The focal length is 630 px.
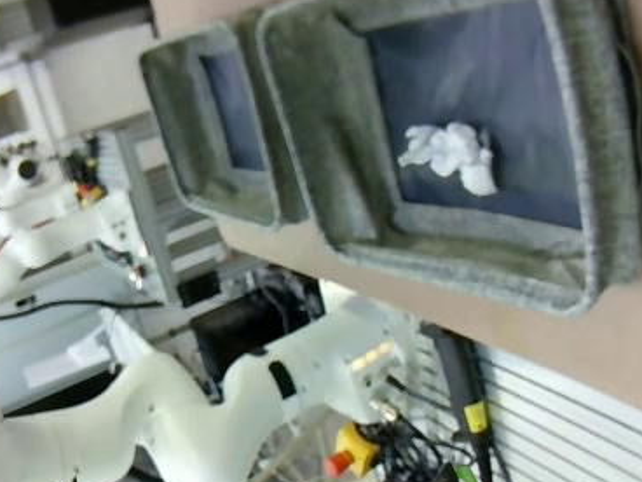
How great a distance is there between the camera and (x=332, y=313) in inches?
38.97

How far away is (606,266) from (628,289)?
68mm

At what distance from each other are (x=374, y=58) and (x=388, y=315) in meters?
0.480

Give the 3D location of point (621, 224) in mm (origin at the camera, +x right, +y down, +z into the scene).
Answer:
(177, -14, 349)

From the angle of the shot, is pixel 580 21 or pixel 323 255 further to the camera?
pixel 323 255

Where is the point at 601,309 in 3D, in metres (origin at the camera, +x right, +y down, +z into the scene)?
(0.203, 0.044, 0.432)

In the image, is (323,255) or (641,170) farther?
(323,255)

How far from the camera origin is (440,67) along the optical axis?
481 mm

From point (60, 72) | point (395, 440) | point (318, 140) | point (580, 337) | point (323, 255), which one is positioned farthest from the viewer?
point (60, 72)

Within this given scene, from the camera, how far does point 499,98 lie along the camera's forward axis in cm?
44.3

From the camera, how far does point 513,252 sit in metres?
0.468

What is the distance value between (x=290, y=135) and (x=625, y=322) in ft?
1.008

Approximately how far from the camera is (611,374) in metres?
0.439

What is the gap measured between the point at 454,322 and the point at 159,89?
0.498 metres

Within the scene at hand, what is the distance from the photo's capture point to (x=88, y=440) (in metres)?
0.724

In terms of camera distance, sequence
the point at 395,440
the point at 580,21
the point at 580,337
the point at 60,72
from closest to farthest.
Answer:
1. the point at 580,21
2. the point at 580,337
3. the point at 395,440
4. the point at 60,72

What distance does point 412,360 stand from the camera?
2.987 feet

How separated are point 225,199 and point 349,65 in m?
0.337

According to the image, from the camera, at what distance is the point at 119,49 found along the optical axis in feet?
13.833

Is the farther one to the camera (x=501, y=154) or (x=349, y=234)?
(x=349, y=234)

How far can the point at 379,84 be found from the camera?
1.796 feet

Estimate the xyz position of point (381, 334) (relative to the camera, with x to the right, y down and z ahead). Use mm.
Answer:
(90, 135, 937)

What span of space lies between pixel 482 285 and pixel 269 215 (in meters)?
0.329
